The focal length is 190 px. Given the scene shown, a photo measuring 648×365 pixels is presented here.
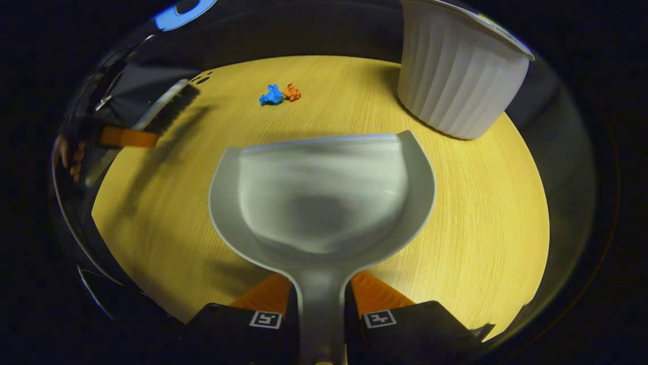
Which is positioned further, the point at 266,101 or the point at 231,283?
the point at 266,101

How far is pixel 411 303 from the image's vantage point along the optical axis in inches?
2.85

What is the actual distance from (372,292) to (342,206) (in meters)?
0.09

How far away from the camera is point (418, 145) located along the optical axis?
0.500 feet

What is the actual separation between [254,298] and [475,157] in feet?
1.04

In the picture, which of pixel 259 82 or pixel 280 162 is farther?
pixel 259 82

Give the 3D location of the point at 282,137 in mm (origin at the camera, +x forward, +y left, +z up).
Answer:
(238, 56, 70)

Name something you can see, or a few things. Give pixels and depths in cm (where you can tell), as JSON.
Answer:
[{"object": "grey dustpan", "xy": [319, 194], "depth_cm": 17.6}, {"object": "white ribbed garbage bin", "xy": [456, 83]}, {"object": "scraps", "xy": [279, 94], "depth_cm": 26.7}]

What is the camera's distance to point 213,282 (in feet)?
0.47

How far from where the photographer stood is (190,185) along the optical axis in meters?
0.21

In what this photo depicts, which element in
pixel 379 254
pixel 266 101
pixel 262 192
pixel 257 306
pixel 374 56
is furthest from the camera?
pixel 374 56

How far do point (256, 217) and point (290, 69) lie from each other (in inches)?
15.89

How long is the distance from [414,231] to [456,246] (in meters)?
0.09

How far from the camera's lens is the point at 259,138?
0.24 metres

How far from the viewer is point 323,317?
0.08 metres

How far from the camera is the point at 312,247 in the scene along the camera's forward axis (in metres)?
0.15

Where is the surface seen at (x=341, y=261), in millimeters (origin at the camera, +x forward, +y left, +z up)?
(133, -14, -71)

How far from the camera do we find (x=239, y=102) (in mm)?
302
